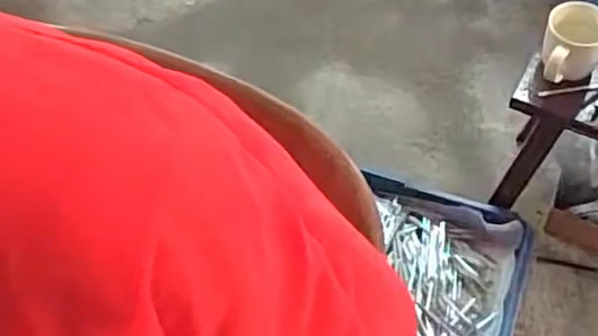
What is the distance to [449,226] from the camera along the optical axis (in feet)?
3.528

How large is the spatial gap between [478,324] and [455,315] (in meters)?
0.036

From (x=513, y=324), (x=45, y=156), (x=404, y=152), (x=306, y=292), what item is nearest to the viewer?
(x=45, y=156)

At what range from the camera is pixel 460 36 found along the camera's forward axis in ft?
4.271

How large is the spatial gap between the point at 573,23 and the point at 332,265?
29.67 inches

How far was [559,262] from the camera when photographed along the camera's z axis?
3.473ft

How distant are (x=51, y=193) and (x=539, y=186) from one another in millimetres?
1080

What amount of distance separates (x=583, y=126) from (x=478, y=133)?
31.9 centimetres

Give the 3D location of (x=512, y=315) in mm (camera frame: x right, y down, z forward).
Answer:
(313, 215, 1004)

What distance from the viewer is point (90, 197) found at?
16.1 cm

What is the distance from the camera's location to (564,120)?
2.950 ft

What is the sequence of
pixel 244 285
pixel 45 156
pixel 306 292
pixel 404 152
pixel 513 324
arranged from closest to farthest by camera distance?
pixel 45 156
pixel 244 285
pixel 306 292
pixel 513 324
pixel 404 152

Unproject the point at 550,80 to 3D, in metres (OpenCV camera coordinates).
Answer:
(0.337, -0.117, 0.893)

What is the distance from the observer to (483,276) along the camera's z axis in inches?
40.85

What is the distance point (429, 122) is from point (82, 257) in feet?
3.701

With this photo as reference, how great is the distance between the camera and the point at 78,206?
16.0 centimetres

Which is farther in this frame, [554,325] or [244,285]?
[554,325]

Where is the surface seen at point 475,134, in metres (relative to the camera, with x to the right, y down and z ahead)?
(0.316, -0.059, 1.207)

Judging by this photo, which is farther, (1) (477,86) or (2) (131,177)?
(1) (477,86)

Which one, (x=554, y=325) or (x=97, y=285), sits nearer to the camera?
(x=97, y=285)

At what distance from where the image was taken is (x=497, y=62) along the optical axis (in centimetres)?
129.0

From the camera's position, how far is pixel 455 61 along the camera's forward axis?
50.23 inches

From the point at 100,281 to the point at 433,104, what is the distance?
1.144 metres
